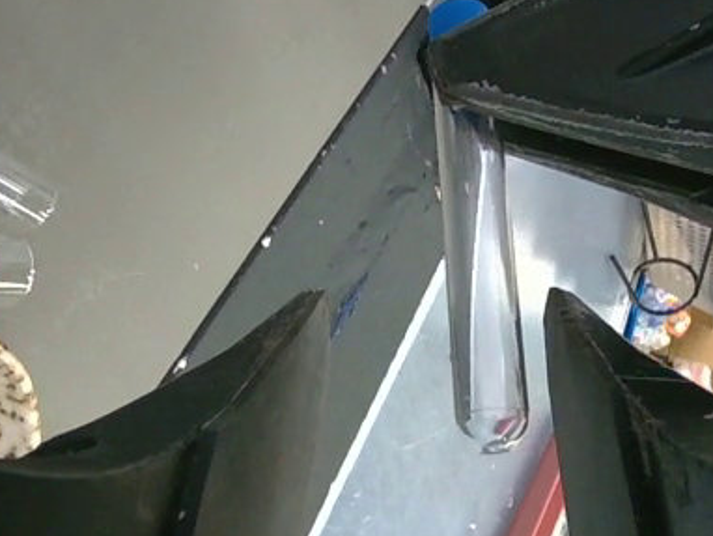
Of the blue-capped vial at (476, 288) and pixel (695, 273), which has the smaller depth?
Comparing how far the blue-capped vial at (476, 288) and pixel (695, 273) are from the camera, the nearer is the blue-capped vial at (476, 288).
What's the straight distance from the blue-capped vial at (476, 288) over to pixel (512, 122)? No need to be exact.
The vector from the blue-capped vial at (476, 288) to pixel (512, 122) has a length of 4 centimeters.
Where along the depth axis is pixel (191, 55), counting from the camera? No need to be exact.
From the viewpoint of this photo, pixel (191, 55) is 23 centimeters away.
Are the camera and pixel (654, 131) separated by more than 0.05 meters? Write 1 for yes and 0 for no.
1
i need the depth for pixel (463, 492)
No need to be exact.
From where the picture was taken, pixel (463, 492) is about 48 centimeters away.
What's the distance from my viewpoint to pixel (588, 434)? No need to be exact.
The depth of pixel (588, 434) is 10 centimeters.
